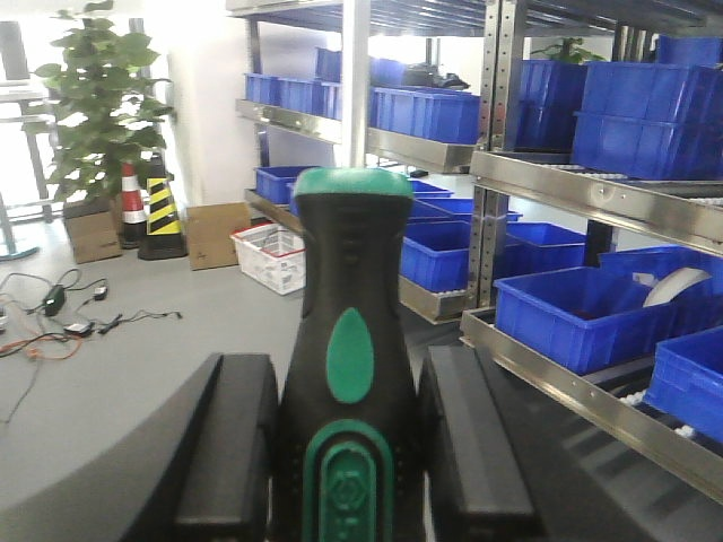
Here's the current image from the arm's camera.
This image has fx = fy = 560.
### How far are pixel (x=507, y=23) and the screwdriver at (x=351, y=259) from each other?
around 1.63 m

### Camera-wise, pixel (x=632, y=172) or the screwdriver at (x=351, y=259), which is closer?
the screwdriver at (x=351, y=259)

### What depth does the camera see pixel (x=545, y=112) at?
around 1.91 m

